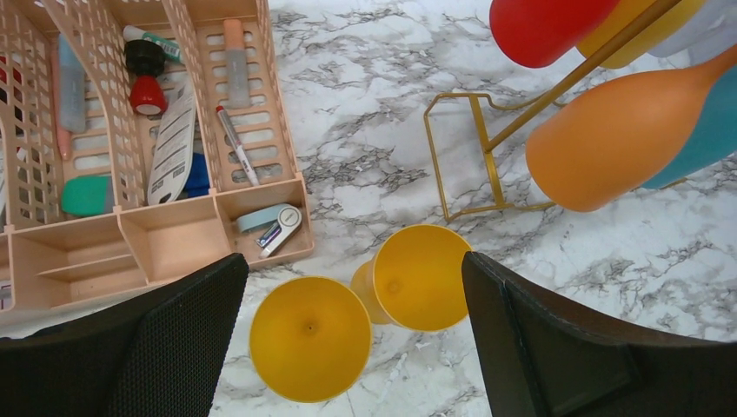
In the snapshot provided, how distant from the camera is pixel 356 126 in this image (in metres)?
0.488

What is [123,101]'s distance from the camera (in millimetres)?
399

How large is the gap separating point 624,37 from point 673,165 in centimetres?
11.1

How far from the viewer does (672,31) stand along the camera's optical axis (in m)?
0.312

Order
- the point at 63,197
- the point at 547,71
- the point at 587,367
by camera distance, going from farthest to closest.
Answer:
the point at 547,71 > the point at 63,197 > the point at 587,367

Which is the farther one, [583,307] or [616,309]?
[616,309]

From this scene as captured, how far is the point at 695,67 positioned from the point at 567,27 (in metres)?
0.102

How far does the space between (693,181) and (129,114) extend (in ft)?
2.548

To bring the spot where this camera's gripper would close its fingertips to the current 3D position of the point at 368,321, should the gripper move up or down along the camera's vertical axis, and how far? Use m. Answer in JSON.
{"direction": "down", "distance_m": 0.058}

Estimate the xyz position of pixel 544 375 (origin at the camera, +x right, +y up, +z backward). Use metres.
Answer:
(0.038, -0.036, -0.082)

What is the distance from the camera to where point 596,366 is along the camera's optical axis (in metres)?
0.063

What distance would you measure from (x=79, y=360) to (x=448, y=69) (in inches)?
21.73

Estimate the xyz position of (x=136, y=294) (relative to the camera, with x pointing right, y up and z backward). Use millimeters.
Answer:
(-234, -81, -371)

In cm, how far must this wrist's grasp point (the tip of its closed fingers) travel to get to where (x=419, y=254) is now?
19.5

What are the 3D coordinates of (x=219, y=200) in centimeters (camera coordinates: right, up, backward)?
(-14.4, 1.2, -35.4)

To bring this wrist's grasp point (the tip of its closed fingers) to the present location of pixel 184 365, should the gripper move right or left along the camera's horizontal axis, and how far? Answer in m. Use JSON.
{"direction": "left", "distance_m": 0.042}

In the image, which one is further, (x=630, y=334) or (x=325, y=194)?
(x=325, y=194)

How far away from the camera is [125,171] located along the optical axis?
363mm

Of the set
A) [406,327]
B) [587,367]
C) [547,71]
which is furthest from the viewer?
[547,71]

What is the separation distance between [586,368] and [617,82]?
0.825 ft

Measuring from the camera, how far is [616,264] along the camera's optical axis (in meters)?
0.505

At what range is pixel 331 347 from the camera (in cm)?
32.4

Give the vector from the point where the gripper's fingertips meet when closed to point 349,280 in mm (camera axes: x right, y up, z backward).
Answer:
(-18, -58, -284)

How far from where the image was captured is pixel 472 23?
0.570 m

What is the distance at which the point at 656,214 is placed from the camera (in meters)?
0.539

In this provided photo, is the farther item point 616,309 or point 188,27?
point 616,309

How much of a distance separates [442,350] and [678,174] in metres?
0.285
